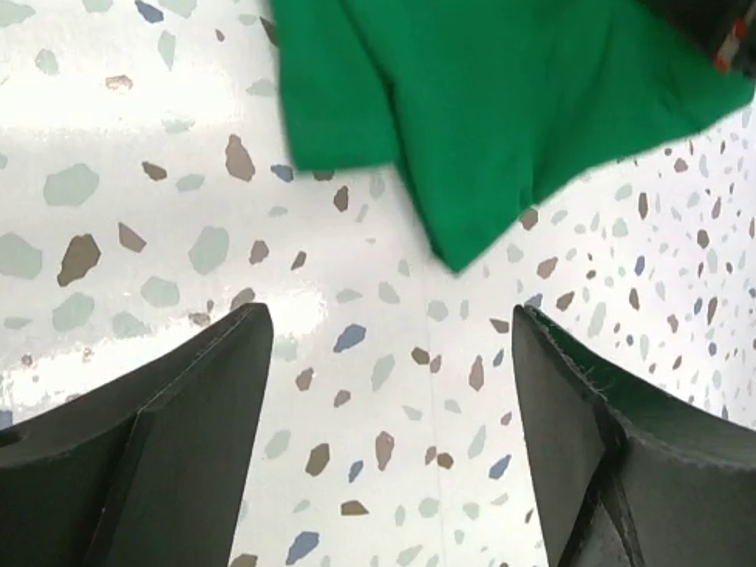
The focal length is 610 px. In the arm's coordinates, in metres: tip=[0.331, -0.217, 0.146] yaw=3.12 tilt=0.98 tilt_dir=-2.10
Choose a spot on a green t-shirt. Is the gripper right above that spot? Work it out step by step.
Green t-shirt: at (466, 47)
Spot straight below the gripper: (212, 263)
Error right in the picture: about 0.116 m
Error up in the picture: about 0.104 m
Picture right, in the arm's axes = (cos(yaw), sin(yaw)) = (cos(3.12), sin(3.12)) = (-1.000, 0.022)
Picture up, in the arm's axes = (-sin(yaw), cos(yaw)) = (-0.022, -1.000)
Move = error right * picture right + error up * picture up = 0.116 * (-1.000, 0.022) + 0.104 * (-0.022, -1.000) = (-0.118, -0.101) m
Target = tip + move = (0.331, -0.217) + (-0.118, -0.101) = (0.213, -0.318) m
Distance to move = sqrt((-0.118)^2 + (-0.101)^2) = 0.155 m
Lined up (within 0.02 m)? 0.155 >= 0.02, so no
